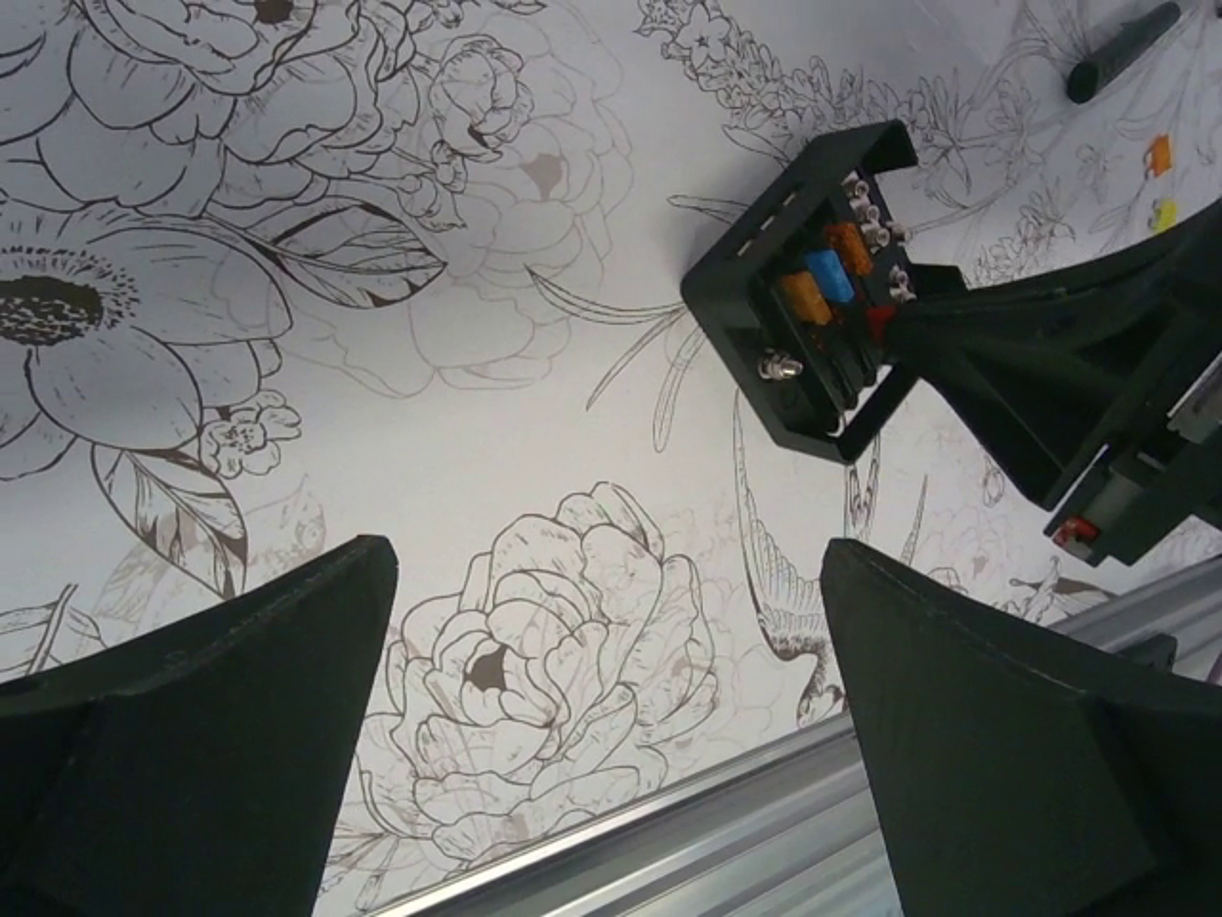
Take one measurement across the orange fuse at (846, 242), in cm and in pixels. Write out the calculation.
Real span ≈ 1.9 cm
Edges: (838, 224), (863, 275)
Span in pixels = sqrt((863 - 838)^2 + (275 - 224)^2) = 57 px
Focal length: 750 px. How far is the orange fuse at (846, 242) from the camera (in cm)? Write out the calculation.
Distance = focal length * real span / span in pixels = 750 * 1.9 / 57 = 25.0 cm
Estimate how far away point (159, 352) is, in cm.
17.4
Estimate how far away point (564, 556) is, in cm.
24.7
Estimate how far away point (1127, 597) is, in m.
0.506
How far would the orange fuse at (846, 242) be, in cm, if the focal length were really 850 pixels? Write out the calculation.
Distance = focal length * real span / span in pixels = 850 * 1.9 / 57 = 28.3 cm
